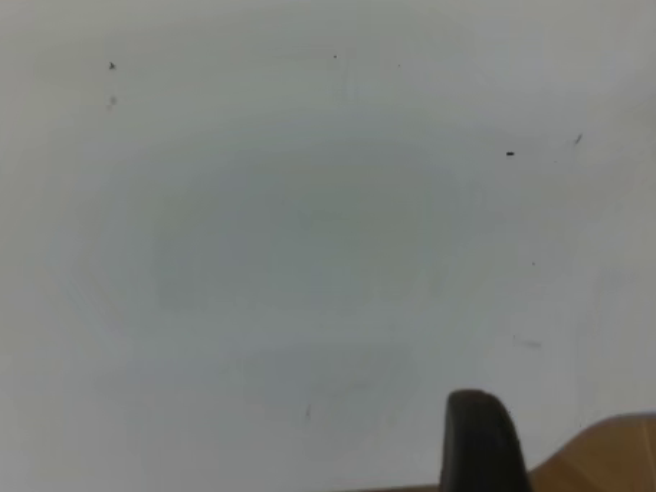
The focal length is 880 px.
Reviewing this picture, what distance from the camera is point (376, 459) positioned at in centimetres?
40.0

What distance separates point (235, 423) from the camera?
1.329ft

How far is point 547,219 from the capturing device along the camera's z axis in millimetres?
435

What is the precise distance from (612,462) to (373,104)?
0.84 metres

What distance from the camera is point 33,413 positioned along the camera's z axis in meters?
0.41

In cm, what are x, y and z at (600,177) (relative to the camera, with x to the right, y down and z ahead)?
(13.5, -3.4, 44.1)

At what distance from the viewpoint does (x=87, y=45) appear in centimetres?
46.8

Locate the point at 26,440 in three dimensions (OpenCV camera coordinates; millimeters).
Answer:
(-138, 89, 403)

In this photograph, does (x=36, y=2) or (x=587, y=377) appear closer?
(x=587, y=377)

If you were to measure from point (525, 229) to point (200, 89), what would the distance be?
0.593ft

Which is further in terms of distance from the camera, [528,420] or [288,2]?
[288,2]

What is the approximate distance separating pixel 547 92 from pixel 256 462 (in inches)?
9.27

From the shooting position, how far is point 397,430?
404 mm

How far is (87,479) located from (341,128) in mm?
209

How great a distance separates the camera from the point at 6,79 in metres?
0.46

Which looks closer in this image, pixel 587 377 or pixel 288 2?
pixel 587 377

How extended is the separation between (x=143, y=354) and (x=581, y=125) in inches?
9.67

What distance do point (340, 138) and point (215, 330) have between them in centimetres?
11.7

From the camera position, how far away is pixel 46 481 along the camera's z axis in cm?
39.8

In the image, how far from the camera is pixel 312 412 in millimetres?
406

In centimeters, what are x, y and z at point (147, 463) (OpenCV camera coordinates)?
(-8.2, 9.9, 40.0)
